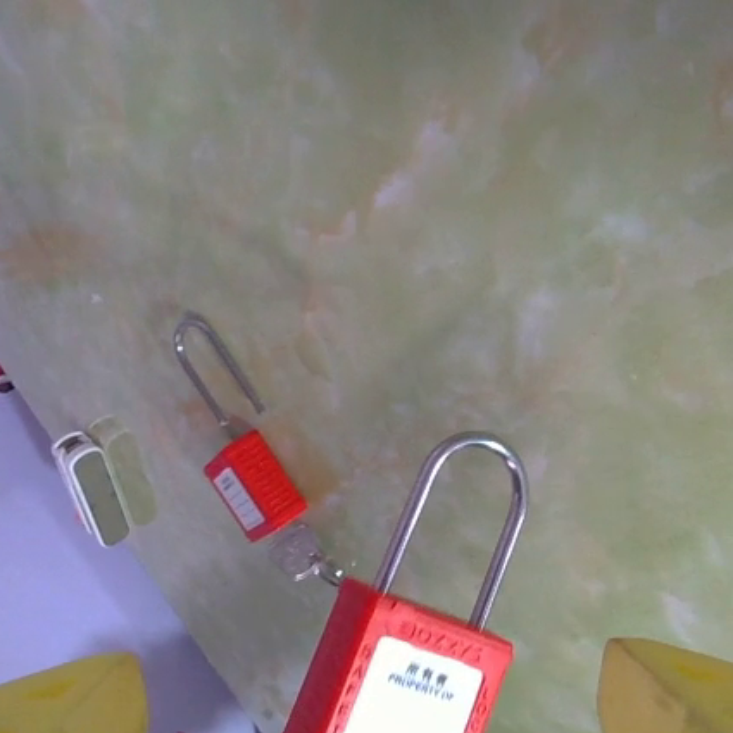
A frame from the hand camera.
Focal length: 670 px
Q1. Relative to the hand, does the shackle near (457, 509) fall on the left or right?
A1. right

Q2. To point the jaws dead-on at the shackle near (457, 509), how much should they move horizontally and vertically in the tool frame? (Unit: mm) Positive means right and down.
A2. [33, 57]

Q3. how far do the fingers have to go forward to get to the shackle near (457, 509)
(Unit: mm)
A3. 132

